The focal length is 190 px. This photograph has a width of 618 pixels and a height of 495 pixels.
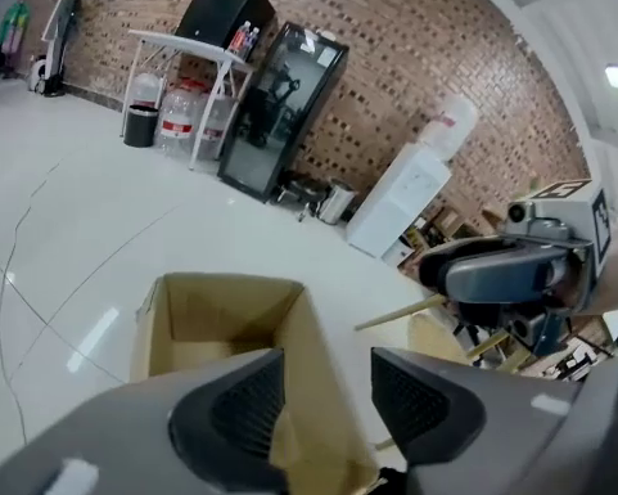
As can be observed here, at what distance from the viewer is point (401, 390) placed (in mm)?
64

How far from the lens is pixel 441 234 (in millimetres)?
1512

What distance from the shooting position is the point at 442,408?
0.044 meters

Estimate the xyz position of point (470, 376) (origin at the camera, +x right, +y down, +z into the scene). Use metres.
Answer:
(0.055, 0.045, 0.045)

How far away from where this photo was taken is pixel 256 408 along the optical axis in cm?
6.6

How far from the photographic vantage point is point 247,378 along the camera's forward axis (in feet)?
0.204

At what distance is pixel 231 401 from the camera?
5.5cm

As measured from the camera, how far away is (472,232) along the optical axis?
1322 millimetres

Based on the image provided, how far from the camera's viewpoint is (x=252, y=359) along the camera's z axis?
72 millimetres

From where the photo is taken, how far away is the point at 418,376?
0.187 ft
